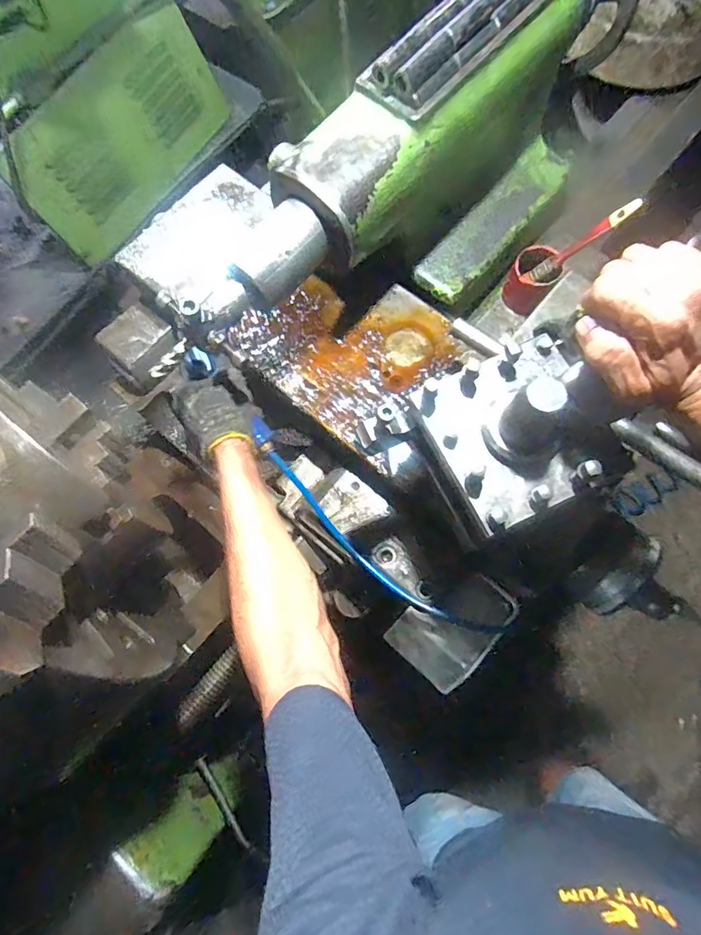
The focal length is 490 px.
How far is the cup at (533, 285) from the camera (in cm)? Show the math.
Edges: (554, 248), (507, 308)
Physical size ≈ 10.1 cm
Apparent size = √((554 - 507)² + (308 - 248)²) = 76 px
Depth = focal length × physical size / apparent size = 490 × 10.1 / 76 = 65.1 cm
